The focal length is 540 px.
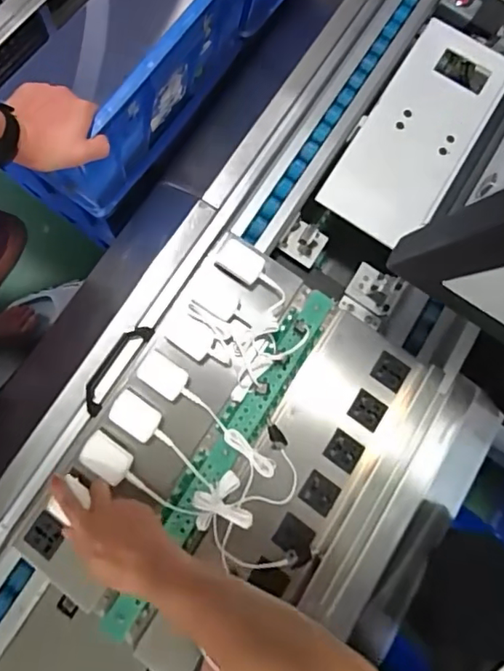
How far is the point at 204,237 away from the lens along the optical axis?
77.9 cm

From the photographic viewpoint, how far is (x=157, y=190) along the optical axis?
0.812 metres

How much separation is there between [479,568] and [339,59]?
2.434 ft

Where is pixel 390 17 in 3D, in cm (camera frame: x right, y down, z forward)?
(23.0, -52.5, 82.2)

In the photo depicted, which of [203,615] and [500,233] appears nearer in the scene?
[500,233]

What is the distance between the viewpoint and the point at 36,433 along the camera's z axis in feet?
2.461

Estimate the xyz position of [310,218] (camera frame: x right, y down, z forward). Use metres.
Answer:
(0.090, -0.196, 0.862)

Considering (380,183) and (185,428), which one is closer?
(185,428)

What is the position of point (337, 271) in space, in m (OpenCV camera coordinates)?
(0.154, -0.138, 1.061)

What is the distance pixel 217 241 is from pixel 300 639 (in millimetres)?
471

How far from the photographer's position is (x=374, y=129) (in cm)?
85.8

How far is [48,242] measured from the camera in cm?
136.0

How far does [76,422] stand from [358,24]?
748 millimetres

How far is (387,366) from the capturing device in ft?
2.565

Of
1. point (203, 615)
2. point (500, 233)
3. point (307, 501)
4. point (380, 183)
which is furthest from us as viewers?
point (380, 183)

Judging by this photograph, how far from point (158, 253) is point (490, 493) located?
1.014 m

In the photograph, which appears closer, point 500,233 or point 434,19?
point 500,233

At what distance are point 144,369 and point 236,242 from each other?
8.07 inches

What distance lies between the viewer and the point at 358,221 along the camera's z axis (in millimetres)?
850

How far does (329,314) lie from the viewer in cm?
80.2

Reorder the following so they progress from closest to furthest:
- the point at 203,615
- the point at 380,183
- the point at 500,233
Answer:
the point at 500,233
the point at 203,615
the point at 380,183

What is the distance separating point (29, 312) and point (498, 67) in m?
1.098

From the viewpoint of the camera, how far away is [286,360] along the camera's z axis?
76.9 centimetres
